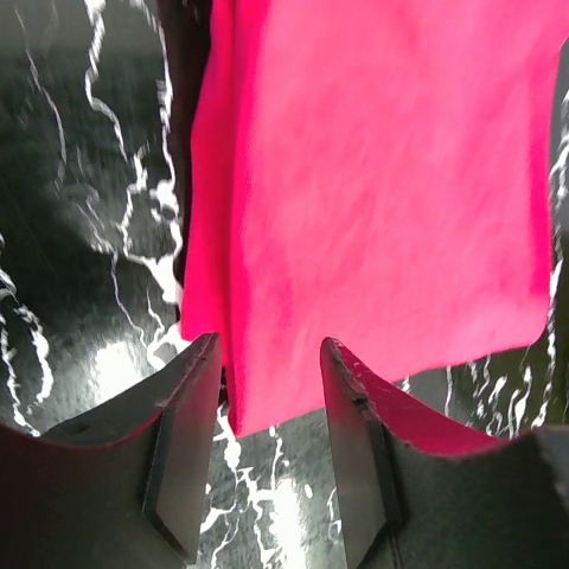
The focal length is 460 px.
Fingertips to the crimson cloth @ (371, 139), what's the distance?
Answer:
About 9.9 centimetres.
